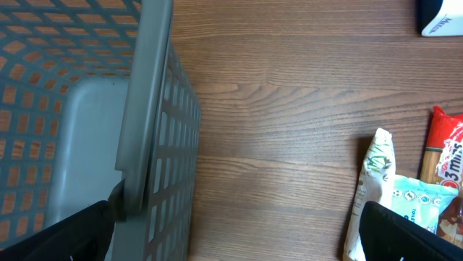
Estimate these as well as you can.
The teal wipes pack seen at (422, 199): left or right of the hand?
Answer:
right
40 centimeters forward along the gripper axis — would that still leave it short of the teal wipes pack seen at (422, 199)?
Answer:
No
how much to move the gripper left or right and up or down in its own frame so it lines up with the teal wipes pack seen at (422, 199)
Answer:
Right: 25.6 centimeters; down: 14.8 centimeters
